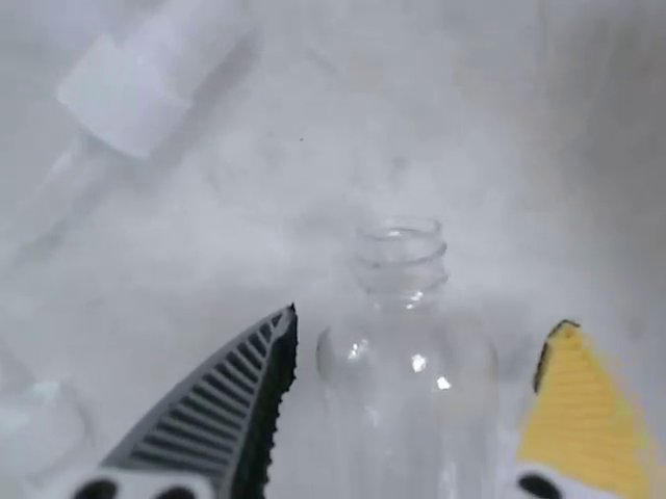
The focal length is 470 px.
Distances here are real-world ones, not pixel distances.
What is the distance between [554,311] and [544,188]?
0.034m

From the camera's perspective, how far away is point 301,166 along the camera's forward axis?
0.405 feet

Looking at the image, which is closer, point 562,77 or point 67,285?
point 562,77

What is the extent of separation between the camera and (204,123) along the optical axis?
0.400ft

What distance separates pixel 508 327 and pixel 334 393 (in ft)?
0.173

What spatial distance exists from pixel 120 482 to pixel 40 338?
9.8 cm

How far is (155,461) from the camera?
0.081 m

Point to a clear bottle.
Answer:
(406, 344)

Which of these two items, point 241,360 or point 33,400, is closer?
point 241,360

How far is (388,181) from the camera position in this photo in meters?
0.122

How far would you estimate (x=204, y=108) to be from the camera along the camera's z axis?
4.75 inches

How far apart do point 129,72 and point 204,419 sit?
8.6 centimetres

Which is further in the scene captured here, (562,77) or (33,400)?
(33,400)

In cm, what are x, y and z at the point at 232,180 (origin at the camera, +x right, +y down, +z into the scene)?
(-2.7, -1.9, 12.6)

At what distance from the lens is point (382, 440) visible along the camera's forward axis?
13.7 centimetres

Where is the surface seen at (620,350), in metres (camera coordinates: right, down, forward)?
(0.079, 0.027, 0.130)

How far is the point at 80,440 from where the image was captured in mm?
161

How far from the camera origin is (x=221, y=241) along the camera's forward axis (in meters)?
0.132
